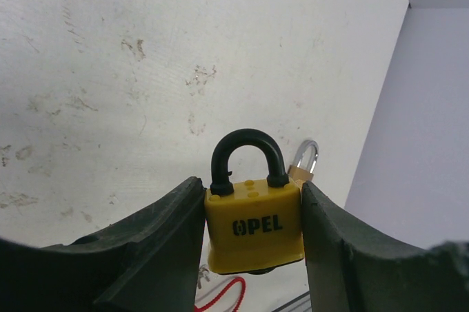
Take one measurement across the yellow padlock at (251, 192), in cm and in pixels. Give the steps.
Physical size ~ 6.6 cm
Opposite edges: (248, 128), (256, 273)
Size in the image = sqrt((256 - 248)**2 + (273 - 128)**2) = 145 px
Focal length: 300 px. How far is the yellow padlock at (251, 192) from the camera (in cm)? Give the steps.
Depth = focal length * physical size / size in the image = 300 * 6.6 / 145 = 13.7 cm
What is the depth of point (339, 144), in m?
0.59
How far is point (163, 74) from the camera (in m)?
0.25
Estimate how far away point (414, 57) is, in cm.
71.8
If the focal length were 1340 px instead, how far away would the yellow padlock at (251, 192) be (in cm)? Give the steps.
Depth = focal length * physical size / size in the image = 1340 * 6.6 / 145 = 61.0 cm
